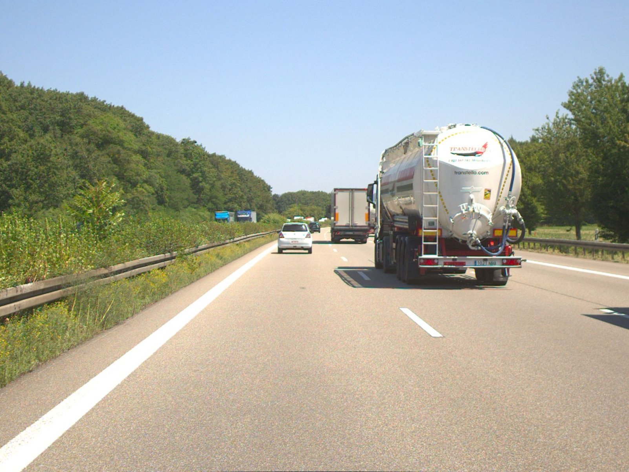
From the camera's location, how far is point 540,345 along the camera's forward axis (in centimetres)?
1672

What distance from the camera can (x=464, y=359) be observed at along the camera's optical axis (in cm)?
1484

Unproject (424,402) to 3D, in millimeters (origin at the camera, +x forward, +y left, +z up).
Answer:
(11258, -922, -1377)

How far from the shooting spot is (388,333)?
60.2 feet

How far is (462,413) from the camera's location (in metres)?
10.7

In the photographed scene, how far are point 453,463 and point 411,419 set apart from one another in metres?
2.04

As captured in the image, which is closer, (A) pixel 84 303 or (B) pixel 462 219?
(A) pixel 84 303

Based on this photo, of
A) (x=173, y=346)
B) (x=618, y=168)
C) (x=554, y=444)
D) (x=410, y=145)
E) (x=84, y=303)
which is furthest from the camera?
(x=618, y=168)

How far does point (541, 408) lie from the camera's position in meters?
11.0

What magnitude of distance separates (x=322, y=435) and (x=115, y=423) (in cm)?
161

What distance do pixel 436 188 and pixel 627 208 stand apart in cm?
5043

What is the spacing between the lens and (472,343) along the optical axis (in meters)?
16.8

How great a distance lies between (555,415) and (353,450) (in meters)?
2.33

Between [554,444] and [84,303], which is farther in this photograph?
[84,303]

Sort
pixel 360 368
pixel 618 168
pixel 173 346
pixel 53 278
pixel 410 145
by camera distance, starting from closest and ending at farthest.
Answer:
pixel 360 368, pixel 173 346, pixel 53 278, pixel 410 145, pixel 618 168

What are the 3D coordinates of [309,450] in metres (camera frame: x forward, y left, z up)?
(9.03, 0.03, -1.43)

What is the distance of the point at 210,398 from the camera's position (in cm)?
1149

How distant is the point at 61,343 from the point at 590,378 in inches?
231

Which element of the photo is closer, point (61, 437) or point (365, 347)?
point (61, 437)

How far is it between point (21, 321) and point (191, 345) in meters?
2.07

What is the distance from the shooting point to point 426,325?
19784 mm

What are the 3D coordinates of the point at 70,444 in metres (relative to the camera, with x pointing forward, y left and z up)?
(9.10, 1.65, -1.40)

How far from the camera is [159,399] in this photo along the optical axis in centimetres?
1143
